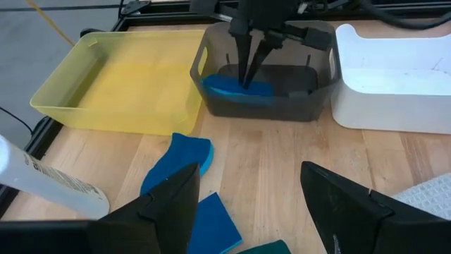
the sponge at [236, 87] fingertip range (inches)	9.6
